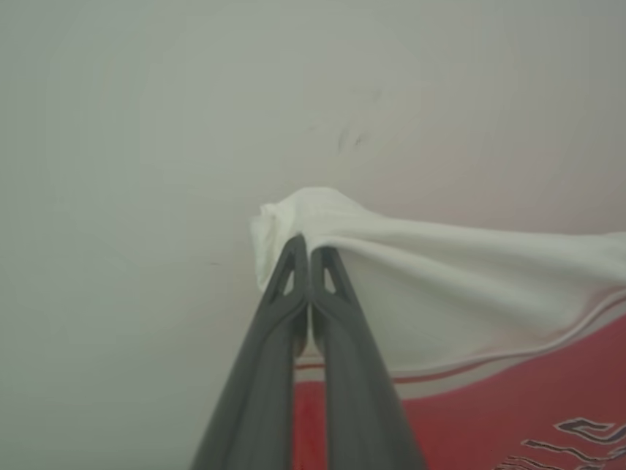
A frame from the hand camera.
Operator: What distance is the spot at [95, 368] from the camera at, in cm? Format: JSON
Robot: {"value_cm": 35.4}
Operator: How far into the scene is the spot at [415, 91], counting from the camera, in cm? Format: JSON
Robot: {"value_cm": 24.8}
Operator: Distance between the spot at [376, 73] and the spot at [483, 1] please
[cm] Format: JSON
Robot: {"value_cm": 8.5}
